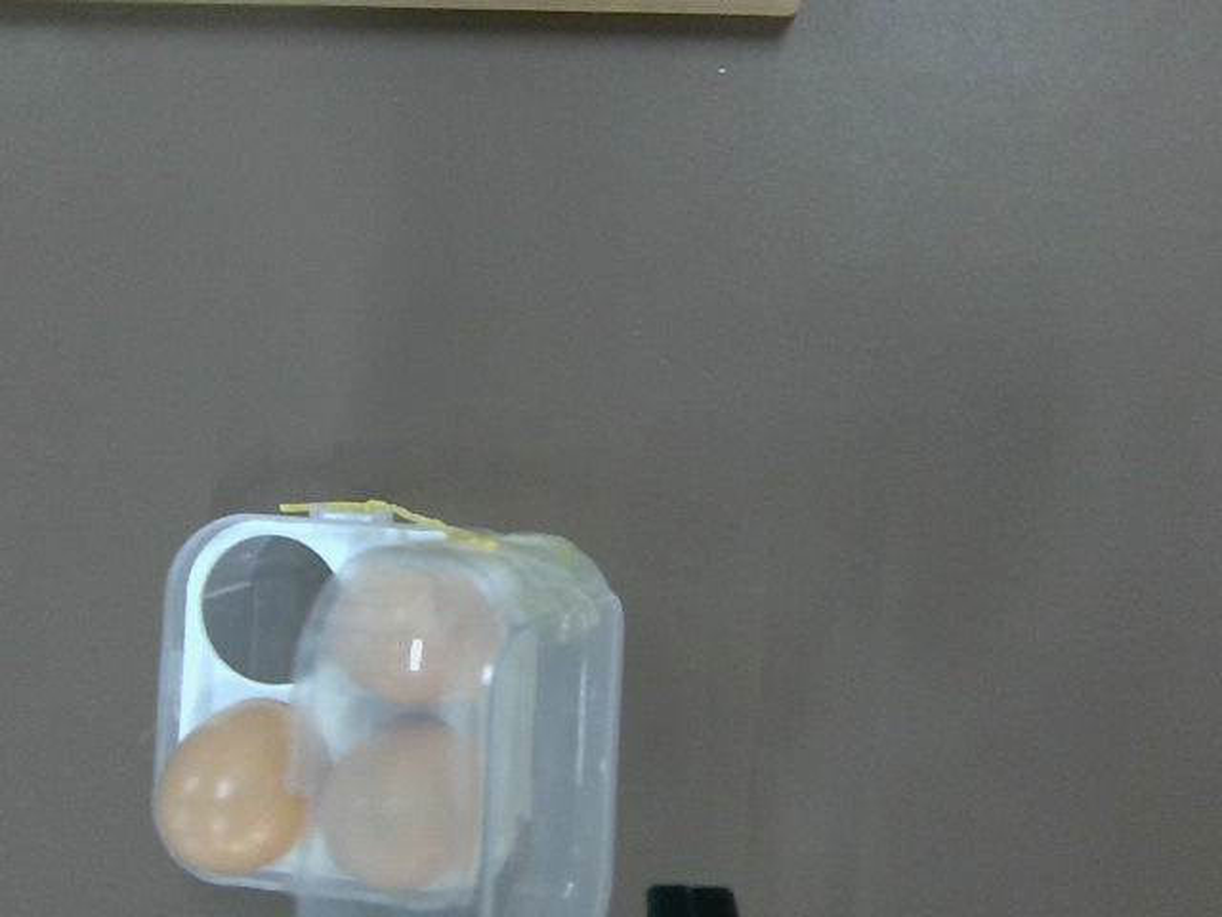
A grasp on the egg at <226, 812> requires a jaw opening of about 0.035 m.
